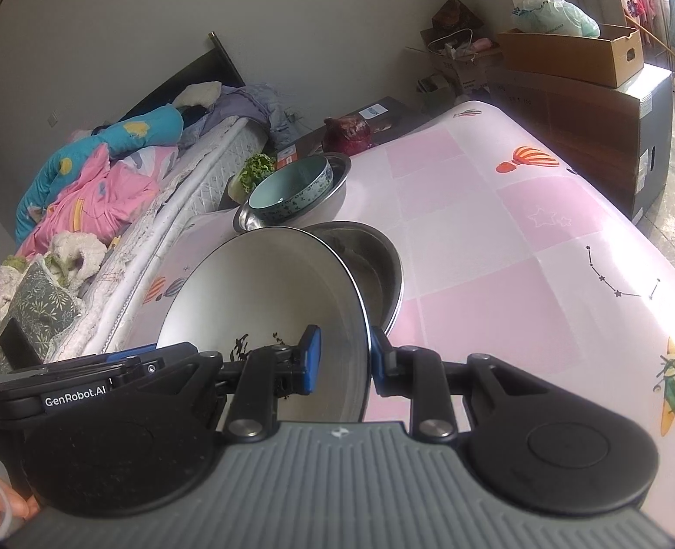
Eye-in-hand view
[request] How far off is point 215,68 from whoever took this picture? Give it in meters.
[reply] 1.478
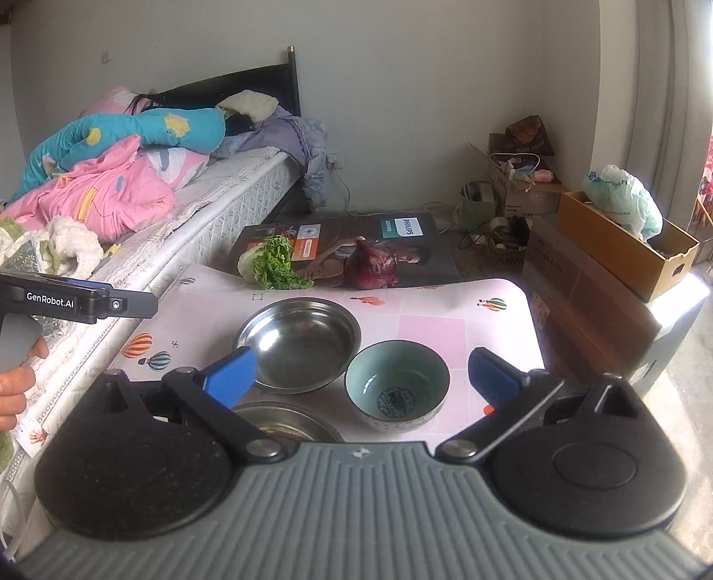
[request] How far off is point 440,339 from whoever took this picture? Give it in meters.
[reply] 0.468
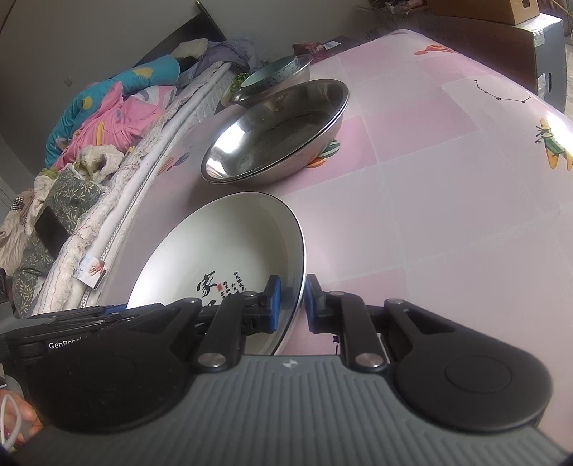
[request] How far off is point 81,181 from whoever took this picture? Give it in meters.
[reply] 0.549
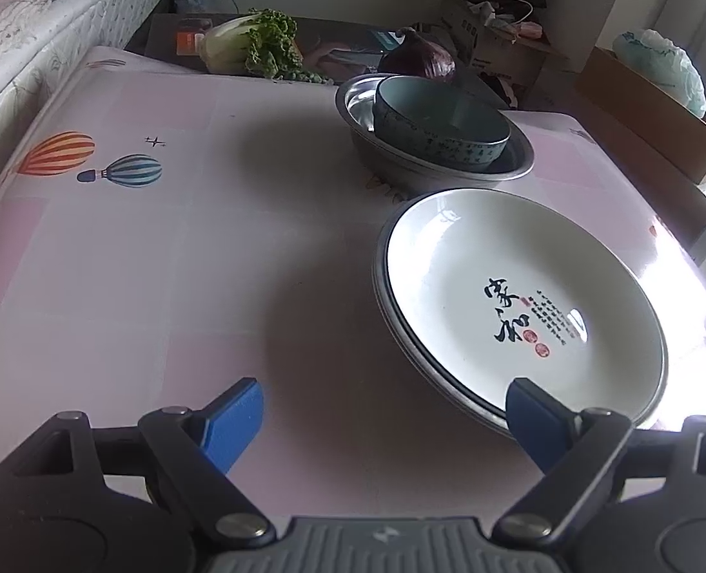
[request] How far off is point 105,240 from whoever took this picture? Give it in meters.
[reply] 0.271
